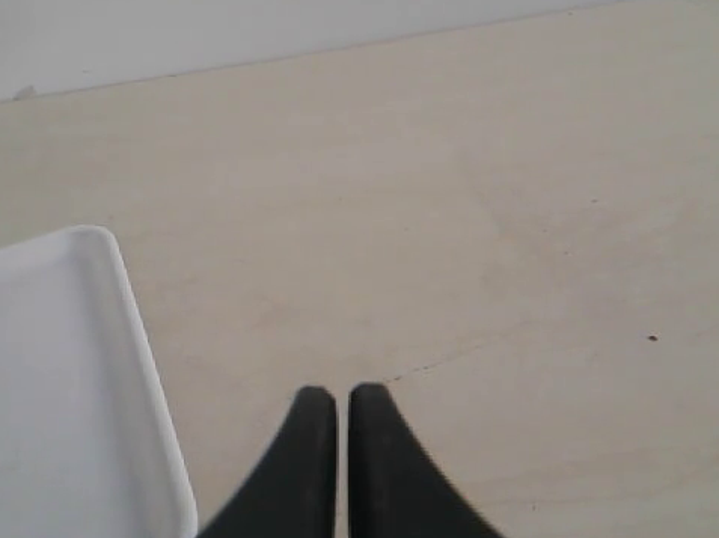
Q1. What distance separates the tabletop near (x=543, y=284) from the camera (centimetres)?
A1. 39.6 cm.

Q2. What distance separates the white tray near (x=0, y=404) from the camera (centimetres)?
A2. 37.2 cm.

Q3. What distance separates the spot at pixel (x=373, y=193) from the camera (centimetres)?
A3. 48.3 cm.

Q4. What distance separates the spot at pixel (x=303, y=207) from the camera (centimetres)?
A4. 48.0 cm.

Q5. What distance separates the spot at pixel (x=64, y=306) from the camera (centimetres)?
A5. 42.7 cm.

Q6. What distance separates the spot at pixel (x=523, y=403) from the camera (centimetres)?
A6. 33.7 cm.

